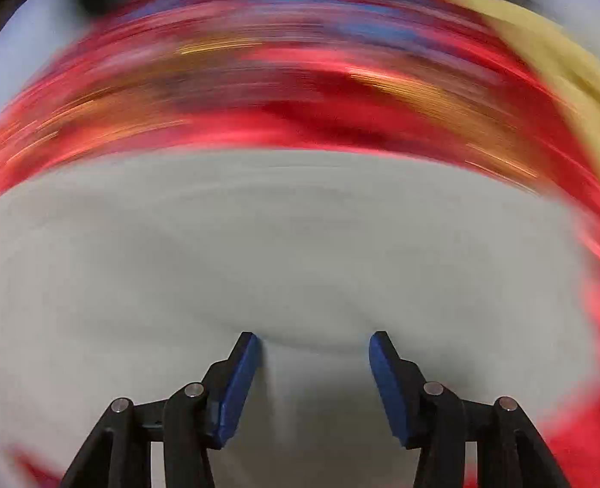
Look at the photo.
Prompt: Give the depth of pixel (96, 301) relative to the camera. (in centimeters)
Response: 11.5 cm.

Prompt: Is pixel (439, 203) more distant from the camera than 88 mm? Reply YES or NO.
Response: YES.

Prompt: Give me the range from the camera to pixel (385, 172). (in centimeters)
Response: 14.0 cm.

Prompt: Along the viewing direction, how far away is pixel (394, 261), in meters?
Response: 0.120 m.

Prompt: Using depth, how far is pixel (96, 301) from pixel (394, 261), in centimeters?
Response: 16.5 cm.

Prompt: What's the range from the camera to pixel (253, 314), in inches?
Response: 4.5 in.

